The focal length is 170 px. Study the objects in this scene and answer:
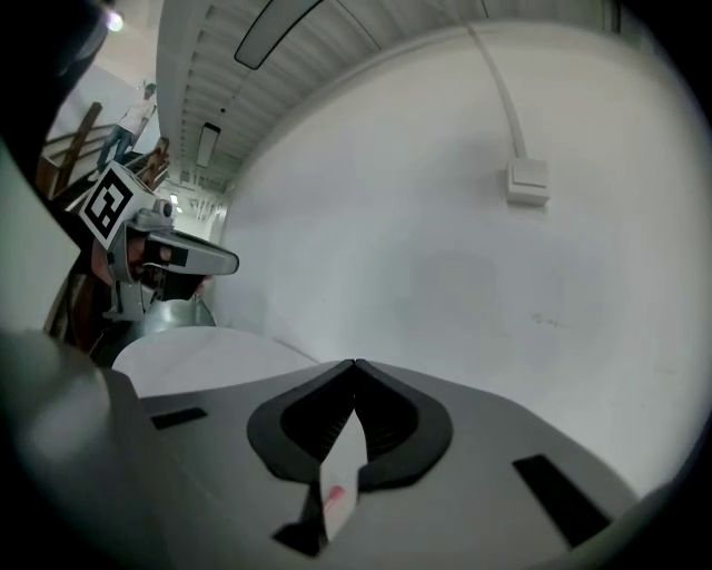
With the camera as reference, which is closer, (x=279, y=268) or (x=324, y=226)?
(x=324, y=226)

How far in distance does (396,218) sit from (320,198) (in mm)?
359

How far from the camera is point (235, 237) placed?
1397 mm

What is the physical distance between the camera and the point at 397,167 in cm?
42.6

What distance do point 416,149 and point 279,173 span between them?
35.69 inches

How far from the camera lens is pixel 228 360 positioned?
1.419ft

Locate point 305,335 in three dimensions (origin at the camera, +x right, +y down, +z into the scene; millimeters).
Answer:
(-204, 206, 624)

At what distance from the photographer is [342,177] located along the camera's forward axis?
0.560 m

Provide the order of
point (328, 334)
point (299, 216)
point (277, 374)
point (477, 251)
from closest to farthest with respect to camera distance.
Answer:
1. point (477, 251)
2. point (277, 374)
3. point (328, 334)
4. point (299, 216)

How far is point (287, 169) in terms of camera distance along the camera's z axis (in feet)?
2.783

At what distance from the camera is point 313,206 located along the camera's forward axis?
0.648 metres

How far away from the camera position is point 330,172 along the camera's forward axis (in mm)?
602

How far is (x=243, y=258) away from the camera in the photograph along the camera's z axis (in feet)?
3.856

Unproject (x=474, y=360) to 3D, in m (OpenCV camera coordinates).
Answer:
(0.243, 0.162, 0.293)

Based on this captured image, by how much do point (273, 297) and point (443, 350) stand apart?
30.78 inches

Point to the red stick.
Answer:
(336, 495)

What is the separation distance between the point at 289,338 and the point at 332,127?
1011 millimetres

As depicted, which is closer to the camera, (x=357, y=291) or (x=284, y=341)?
(x=357, y=291)
